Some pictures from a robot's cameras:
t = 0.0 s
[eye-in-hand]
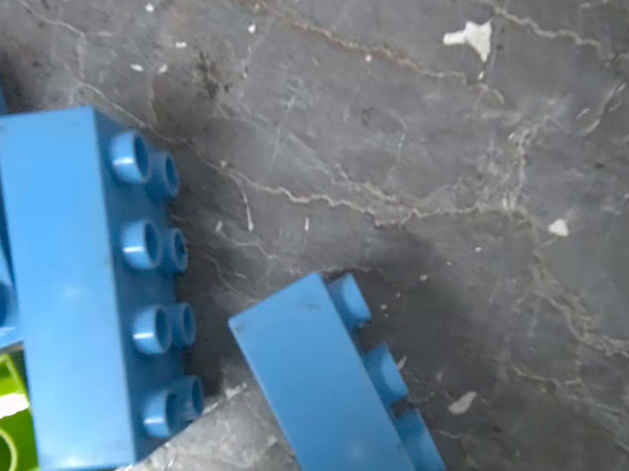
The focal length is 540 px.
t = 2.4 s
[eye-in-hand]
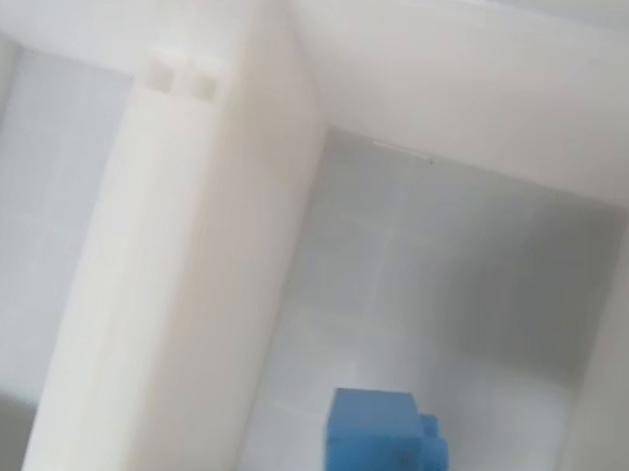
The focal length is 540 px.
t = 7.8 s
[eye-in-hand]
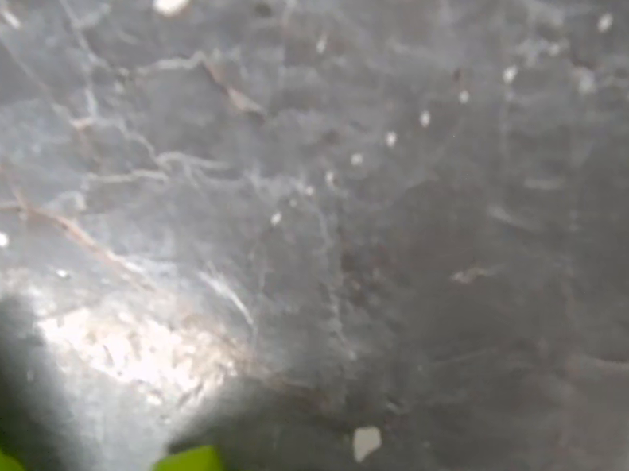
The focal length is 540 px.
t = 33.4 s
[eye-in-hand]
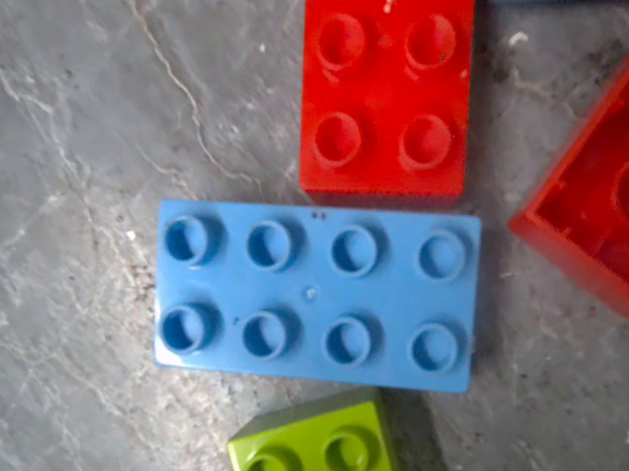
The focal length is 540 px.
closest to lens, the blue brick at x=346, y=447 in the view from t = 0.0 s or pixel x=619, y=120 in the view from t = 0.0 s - the blue brick at x=346, y=447 in the view from t = 0.0 s
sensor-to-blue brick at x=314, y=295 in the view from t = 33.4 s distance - 10 cm
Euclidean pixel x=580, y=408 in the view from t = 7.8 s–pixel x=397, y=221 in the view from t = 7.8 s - 4 cm
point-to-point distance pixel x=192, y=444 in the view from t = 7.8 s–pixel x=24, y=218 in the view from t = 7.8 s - 4 cm
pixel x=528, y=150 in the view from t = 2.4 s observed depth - 15 cm
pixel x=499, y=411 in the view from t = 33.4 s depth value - 11 cm
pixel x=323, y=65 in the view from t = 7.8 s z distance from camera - 7 cm
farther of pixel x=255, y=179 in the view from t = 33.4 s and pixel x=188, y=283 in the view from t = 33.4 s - pixel x=255, y=179 in the view from t = 33.4 s
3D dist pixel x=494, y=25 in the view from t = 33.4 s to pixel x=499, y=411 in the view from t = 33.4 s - 8 cm
